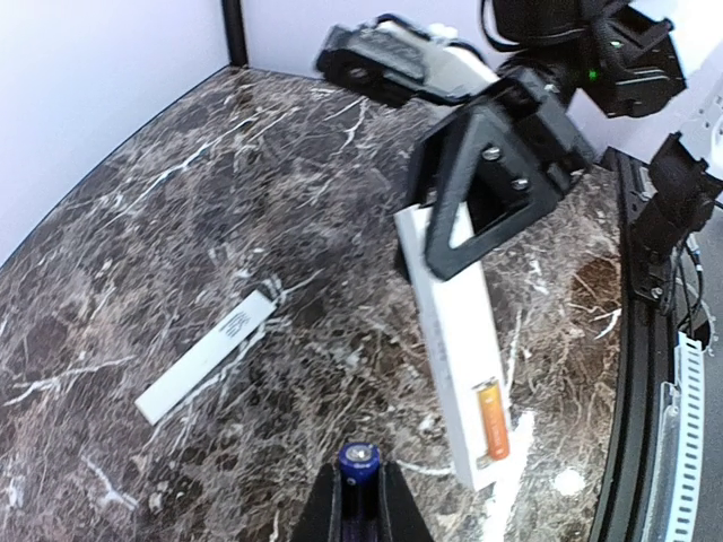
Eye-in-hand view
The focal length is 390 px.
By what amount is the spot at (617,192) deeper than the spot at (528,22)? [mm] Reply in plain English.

The spot at (617,192) is 283 mm farther back.

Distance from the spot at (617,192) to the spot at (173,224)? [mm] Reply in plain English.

The distance is about 589 mm.

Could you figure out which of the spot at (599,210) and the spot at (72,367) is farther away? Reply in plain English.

The farther one is the spot at (599,210).

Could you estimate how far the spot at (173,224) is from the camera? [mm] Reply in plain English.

Depth: 405 mm.

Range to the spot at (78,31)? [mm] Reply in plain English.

Somewhere near 377 mm.

